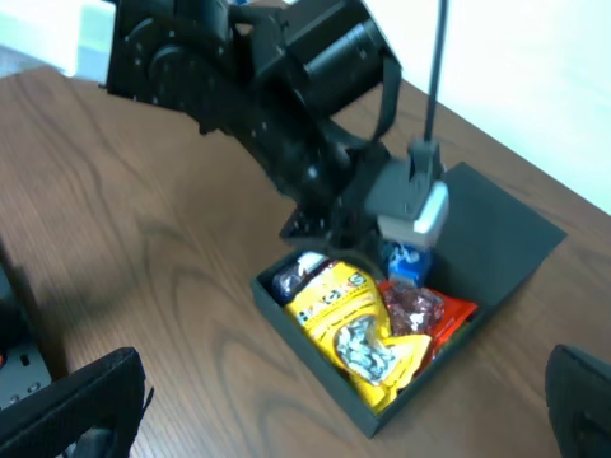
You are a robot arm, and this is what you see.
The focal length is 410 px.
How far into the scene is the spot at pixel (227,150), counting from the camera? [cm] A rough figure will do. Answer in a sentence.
The camera is separated from the spot at pixel (227,150) by 70cm.
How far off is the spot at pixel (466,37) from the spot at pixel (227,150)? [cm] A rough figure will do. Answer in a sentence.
The spot at pixel (227,150) and the spot at pixel (466,37) are 45cm apart.
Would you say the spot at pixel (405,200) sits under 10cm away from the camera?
no
